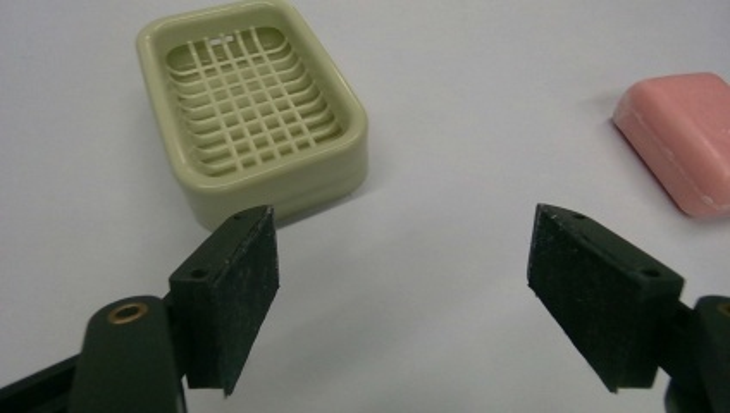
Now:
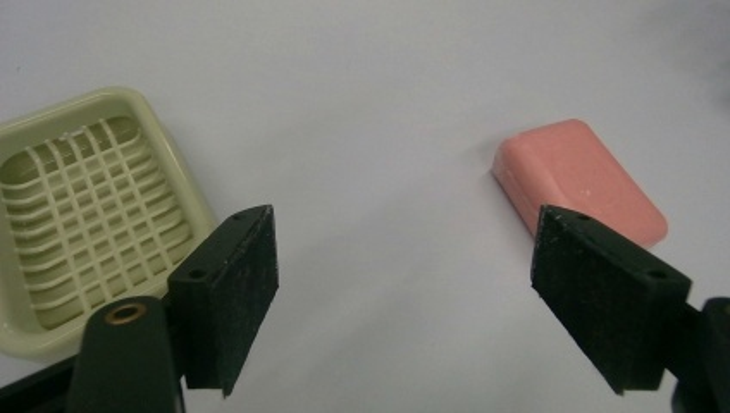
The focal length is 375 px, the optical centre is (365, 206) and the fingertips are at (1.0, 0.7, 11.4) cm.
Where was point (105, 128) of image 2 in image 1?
[254, 36]
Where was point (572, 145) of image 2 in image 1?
[707, 92]
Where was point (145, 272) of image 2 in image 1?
[292, 148]
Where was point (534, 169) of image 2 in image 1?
[668, 109]
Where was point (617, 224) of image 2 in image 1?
out of view
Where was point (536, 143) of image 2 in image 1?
[668, 88]
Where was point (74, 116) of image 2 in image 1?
[232, 19]
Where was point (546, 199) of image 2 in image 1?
[682, 135]
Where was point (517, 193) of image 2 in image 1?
[645, 134]
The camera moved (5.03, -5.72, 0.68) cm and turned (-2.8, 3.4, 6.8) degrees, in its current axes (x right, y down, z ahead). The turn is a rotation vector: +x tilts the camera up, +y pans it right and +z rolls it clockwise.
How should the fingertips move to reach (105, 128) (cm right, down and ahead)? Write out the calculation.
Match in image 1: (254, 36)
Lens distortion: small
Without the rotation = (254, 36) rotated by (2.8, -3.4, -6.8) degrees = (205, 26)
Shift in y = 26 - 128 = -102 px
Pixels from centre = 26 - 206 = -180 px
Depth = (focal length * move down - pixels from centre * move ahead) / shift = (375 * (-5.72) - (-180) * 0.68) / (-102) = (-2145 - (-122.4)) / (-102) = -2022.6 / (-102) = 19.8 cm
Right of the camera: about -13.9 cm
Down from the camera: about -4.2 cm
Offset = (right, down, depth) - fingertips = (-13.9, -4.2, 19.8) - (1.0, 0.7, 11.4) = (-14.9, -4.9, 8.4) cm
If I closed now, would that point be between the fingertips? no
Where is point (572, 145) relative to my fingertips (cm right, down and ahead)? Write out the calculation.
Match in image 1: (707, 92)
Lens distortion: small
Without the rotation = (707, 92) rotated by (2.8, -3.4, -6.8) degrees = (658, 40)
Shift in y = 40 - 145 = -105 px
Pixels from centre = 40 - 206 = -166 px
Depth = (focal length * move down - pixels from centre * move ahead) / shift = (375 * (-5.72) - (-166) * 0.68) / (-105) = (-2145 - (-112.88)) / (-105) = -2032.12 / (-105) = 19.4 cm
Right of the camera: about 10.9 cm
Down from the camera: about -3.2 cm
Offset = (right, down, depth) - fingertips = (10.9, -3.2, 19.4) - (1.0, 0.7, 11.4) = (9.9, -3.9, 8.0) cm
If I closed now, would that point be between the fingertips? no
